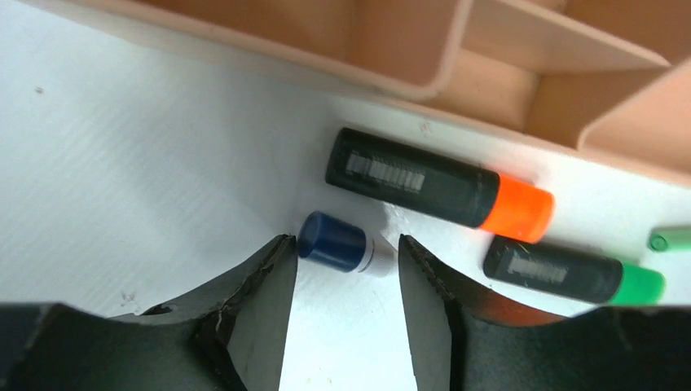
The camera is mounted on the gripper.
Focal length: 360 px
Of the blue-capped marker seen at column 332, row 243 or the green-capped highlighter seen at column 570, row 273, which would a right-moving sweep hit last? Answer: The green-capped highlighter.
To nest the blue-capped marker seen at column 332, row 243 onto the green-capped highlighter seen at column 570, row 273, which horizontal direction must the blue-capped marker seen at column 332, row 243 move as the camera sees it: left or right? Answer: Right.
